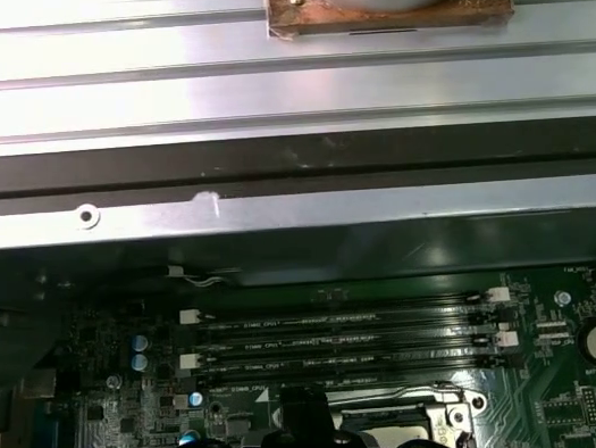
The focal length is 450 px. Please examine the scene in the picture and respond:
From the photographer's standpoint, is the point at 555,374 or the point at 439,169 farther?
the point at 555,374

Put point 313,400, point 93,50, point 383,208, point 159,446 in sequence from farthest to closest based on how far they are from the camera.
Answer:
point 93,50 → point 159,446 → point 313,400 → point 383,208

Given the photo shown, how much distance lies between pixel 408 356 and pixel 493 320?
0.044 metres

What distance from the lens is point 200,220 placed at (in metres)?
0.085

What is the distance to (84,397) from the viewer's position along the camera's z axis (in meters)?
0.213

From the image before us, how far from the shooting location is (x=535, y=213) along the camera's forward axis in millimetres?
91

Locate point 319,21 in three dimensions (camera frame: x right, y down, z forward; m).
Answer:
(0.013, -0.127, 0.285)

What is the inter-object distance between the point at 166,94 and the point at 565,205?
246mm

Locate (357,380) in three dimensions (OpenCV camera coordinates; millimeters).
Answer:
(28, 76, 219)

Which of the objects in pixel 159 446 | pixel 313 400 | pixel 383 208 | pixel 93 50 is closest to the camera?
pixel 383 208

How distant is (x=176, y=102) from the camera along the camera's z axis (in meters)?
0.278

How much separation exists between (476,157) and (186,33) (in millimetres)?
253

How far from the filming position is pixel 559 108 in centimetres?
28.2

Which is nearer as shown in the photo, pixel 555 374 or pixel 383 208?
pixel 383 208

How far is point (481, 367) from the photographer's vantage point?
222mm

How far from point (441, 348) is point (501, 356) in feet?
0.099

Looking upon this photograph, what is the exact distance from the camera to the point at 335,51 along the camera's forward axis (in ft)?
0.950

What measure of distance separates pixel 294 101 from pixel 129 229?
0.213m

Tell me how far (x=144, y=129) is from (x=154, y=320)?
120mm

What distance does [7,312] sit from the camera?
0.467 feet

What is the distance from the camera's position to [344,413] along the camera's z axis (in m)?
0.212

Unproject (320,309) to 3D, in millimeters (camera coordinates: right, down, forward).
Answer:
(11, 43, 227)

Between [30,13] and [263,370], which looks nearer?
[263,370]
